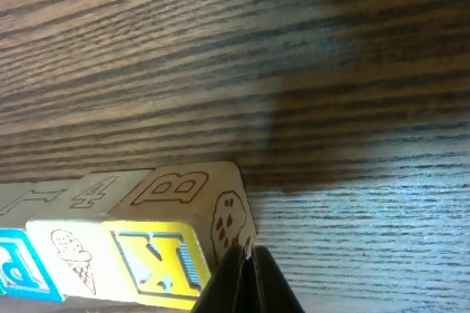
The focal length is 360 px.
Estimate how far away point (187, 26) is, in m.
0.10
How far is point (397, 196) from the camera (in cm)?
9.7
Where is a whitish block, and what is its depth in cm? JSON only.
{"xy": [65, 231], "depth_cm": 10.0}
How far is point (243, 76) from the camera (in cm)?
9.7
